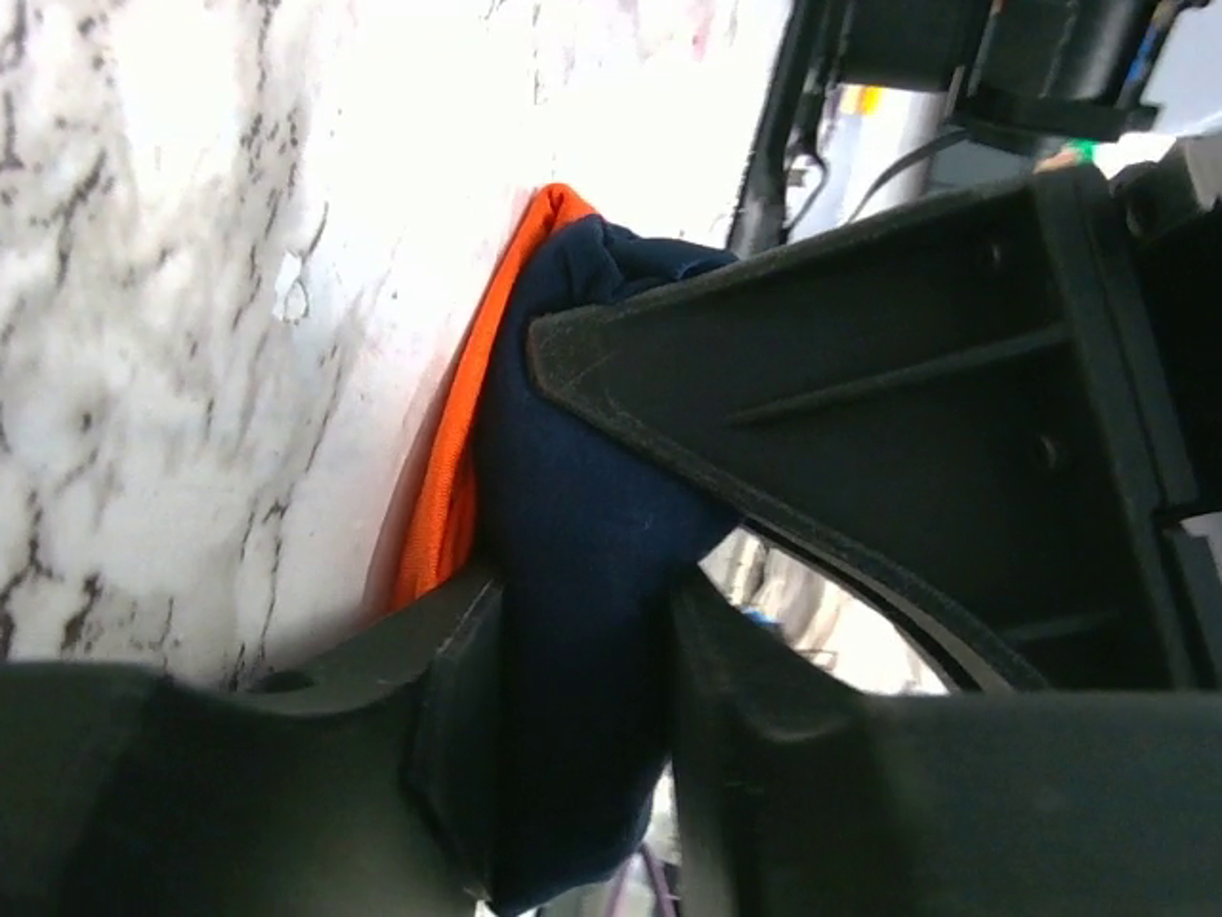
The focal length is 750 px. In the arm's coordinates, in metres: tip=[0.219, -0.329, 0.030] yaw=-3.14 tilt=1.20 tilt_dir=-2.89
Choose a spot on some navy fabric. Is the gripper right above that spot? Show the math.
Navy fabric: pixel (587, 526)
Spot straight below the gripper: (584, 561)
Offset right in the picture ≈ -0.016 m
Offset up in the picture ≈ 0.024 m
Picture right, in the arm's axes = (cos(yaw), sin(yaw)) = (cos(-3.14), sin(-3.14)) = (-1.000, -0.002)
Picture up, in the arm's axes = (-sin(yaw), cos(yaw)) = (0.002, -1.000)
Move = offset right × picture right + offset up × picture up = -0.016 × (-1.000, -0.002) + 0.024 × (0.002, -1.000) = (0.016, -0.024) m
Goal = tip + move = (0.219, -0.329) + (0.016, -0.024) = (0.235, -0.353) m
Distance to move = √(0.016² + (-0.024)²) = 0.029 m
Lined up (within 0.02 m)? 0.029 ≥ 0.02, so no
